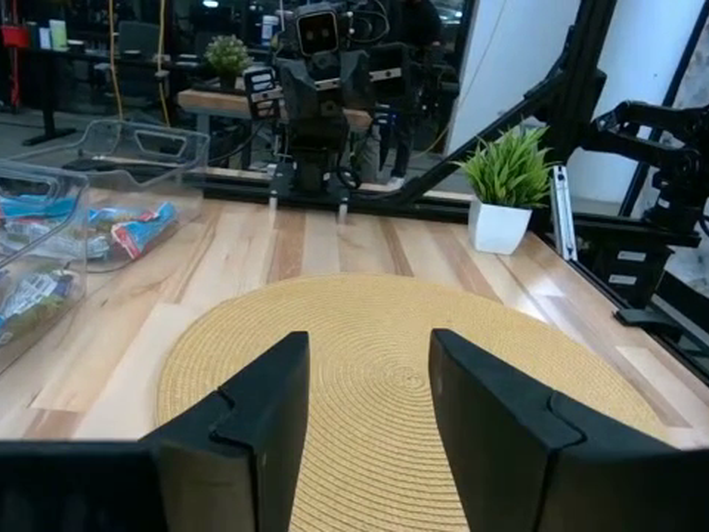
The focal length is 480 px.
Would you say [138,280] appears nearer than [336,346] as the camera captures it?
No

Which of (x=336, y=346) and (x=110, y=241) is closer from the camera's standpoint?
(x=336, y=346)

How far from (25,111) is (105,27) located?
1.22 meters

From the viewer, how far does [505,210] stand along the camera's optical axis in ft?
2.08

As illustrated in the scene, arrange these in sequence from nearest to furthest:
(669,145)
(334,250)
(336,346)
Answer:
(336,346) → (334,250) → (669,145)

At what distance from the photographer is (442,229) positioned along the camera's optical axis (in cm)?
73.4

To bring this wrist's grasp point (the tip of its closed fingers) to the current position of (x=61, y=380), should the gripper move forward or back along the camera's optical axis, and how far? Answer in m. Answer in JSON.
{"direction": "forward", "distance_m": 0.210}

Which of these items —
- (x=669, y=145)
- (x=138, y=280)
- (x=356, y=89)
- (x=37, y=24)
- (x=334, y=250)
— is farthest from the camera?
(x=37, y=24)

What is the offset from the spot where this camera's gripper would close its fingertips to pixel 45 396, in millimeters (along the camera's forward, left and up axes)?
(194, 210, -67)

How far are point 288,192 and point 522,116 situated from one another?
360mm

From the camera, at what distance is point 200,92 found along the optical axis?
200.4 centimetres

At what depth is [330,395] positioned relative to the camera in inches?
13.62

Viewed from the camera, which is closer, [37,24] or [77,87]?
[37,24]

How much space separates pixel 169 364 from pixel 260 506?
1.048ft

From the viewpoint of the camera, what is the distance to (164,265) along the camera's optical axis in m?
0.50

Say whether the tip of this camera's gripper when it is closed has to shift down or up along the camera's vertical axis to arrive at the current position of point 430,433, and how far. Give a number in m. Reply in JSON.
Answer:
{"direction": "down", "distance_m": 0.093}

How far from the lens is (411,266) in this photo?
0.59m

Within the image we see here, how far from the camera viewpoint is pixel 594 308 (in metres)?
0.55

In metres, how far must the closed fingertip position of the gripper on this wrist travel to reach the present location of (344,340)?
0.31

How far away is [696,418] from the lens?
0.38m

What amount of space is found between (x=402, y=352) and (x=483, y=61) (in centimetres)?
412.9

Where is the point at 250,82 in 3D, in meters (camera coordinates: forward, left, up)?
(0.545, 0.120, 0.211)

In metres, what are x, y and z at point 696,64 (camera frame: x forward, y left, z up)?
(2.627, -1.814, 1.072)

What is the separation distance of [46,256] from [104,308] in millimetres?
66

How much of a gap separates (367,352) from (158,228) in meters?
0.31

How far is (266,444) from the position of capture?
2.51 inches

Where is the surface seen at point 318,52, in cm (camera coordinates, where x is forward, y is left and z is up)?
(54.6, 4.2, 24.4)
